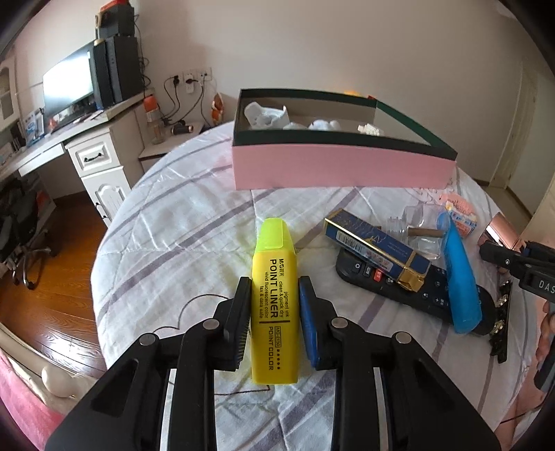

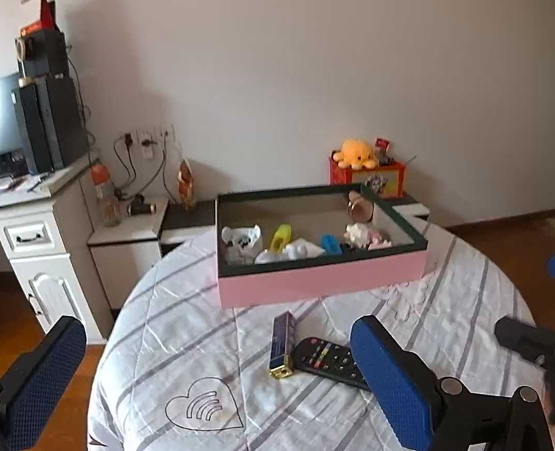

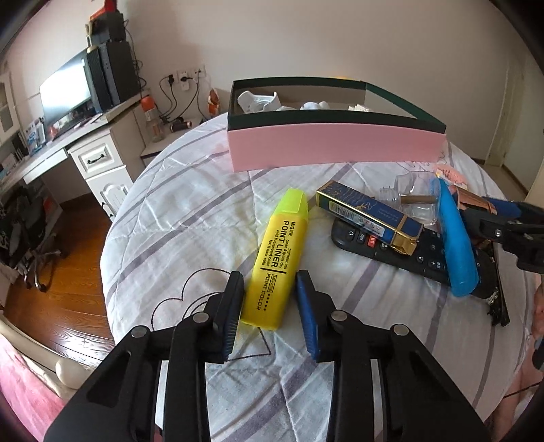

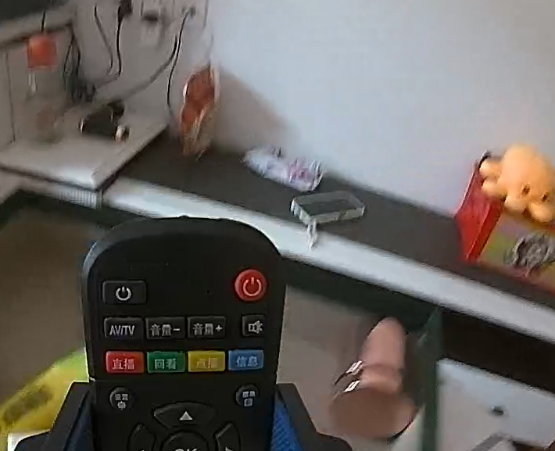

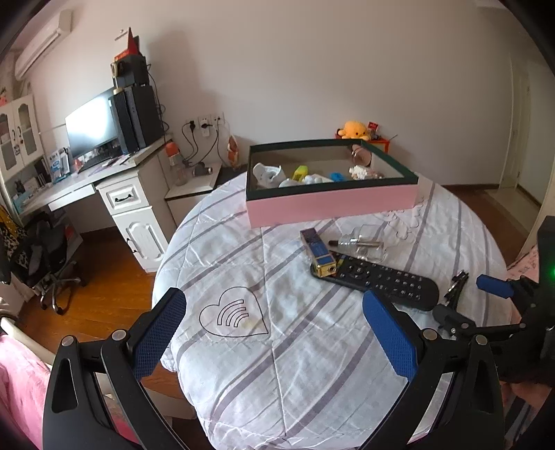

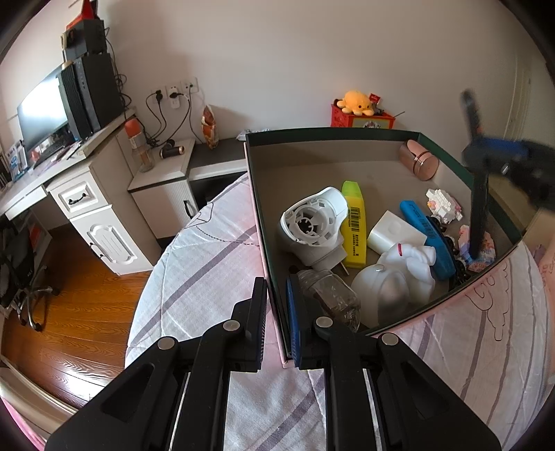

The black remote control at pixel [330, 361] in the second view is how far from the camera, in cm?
29.2 centimetres

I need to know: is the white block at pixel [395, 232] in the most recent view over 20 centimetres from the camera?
no

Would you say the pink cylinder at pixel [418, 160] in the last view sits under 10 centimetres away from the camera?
no

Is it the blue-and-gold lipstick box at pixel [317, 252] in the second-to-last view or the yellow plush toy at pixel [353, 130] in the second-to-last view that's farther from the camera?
the yellow plush toy

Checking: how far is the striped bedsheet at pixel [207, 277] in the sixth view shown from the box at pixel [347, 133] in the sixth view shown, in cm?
24.2 centimetres

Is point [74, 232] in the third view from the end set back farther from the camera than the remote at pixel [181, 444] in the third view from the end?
yes

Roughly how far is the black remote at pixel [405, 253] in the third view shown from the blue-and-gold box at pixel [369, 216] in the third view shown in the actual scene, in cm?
3.5 centimetres

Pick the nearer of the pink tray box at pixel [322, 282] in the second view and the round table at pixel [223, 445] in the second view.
the round table

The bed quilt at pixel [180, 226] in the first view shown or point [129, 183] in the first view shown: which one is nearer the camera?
the bed quilt at pixel [180, 226] in the first view shown

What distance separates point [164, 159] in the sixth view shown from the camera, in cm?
90.7 centimetres

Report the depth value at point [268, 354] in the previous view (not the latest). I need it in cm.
16.1 centimetres

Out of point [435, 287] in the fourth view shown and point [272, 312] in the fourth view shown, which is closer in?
point [272, 312] in the fourth view shown

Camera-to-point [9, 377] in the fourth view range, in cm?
22.4 centimetres

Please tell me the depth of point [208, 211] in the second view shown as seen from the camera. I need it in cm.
139.1 centimetres

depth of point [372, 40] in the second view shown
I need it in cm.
135.0 centimetres

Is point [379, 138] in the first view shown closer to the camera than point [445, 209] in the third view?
no

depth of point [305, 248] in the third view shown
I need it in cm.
13.5 centimetres

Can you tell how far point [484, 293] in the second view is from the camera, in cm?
37.3 centimetres

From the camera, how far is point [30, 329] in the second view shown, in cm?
115.9 centimetres

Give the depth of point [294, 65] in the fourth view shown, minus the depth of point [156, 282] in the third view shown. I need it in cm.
100.3 centimetres

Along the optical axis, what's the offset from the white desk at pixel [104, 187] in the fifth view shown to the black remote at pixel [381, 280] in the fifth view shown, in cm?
-62.5 centimetres

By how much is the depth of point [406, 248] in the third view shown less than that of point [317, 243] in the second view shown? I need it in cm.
39.8 centimetres

